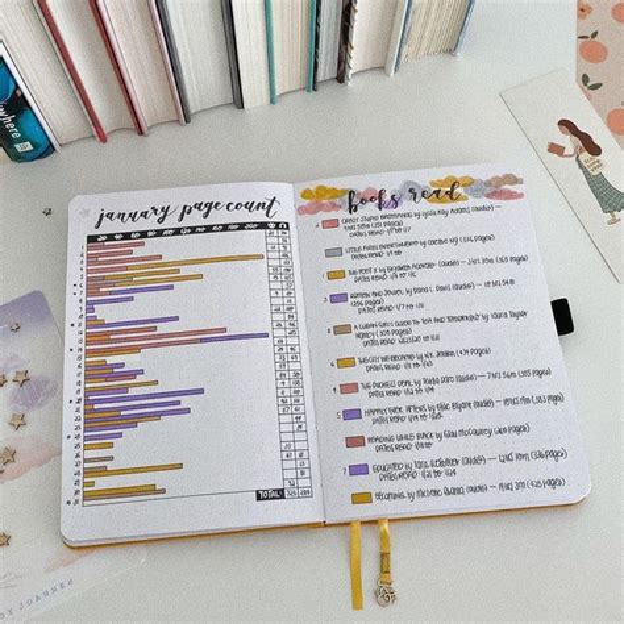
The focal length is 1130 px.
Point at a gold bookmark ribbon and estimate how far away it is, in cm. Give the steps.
Position in the image: (385, 566)
Edge pixels: (383, 519), (386, 606)
Size in pixels = √((386 − 383)² + (606 − 519)²) = 87 px
Actual size ≈ 4.7 cm
Distance = focal length × actual size ÷ size in pixels = 1130 × 4.7 ÷ 87 = 61.0 cm
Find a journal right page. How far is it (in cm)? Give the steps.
Position in the image: (435, 346)
Edge pixels: (392, 173), (474, 510)
Size in pixels = √((474 − 392)² + (510 − 173)²) = 347 px
Actual size ≈ 19.9 cm
Distance = focal length × actual size ÷ size in pixels = 1130 × 19.9 ÷ 347 = 64.8 cm
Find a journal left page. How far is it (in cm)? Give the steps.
Position in the image: (186, 365)
Edge pixels: (183, 533), (188, 188)
Size in pixels = √((188 − 183)² + (533 − 188)²) = 345 px
Actual size ≈ 19.5 cm
Distance = focal length × actual size ÷ size in pixels = 1130 × 19.5 ÷ 345 = 63.9 cm
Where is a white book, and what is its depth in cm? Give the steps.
Position in the image: (311, 354)
Edge pixels: (66, 370), (556, 338)
Size in pixels = √((556 − 66)² + (370 − 338)²) = 491 px
Actual size ≈ 27.9 cm
Distance = focal length × actual size ÷ size in pixels = 1130 × 27.9 ÷ 491 = 64.2 cm
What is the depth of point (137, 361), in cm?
64.0
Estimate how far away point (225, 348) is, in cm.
64.3
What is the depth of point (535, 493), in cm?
61.5
